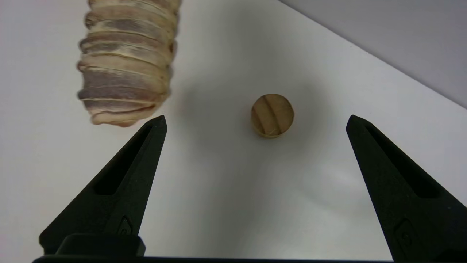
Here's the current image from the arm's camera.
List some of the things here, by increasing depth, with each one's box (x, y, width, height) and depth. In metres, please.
1. beige ribbed object: [77, 0, 103, 127]; 0.169 m
2. round wooden disc: [251, 94, 43, 44]; 0.180 m

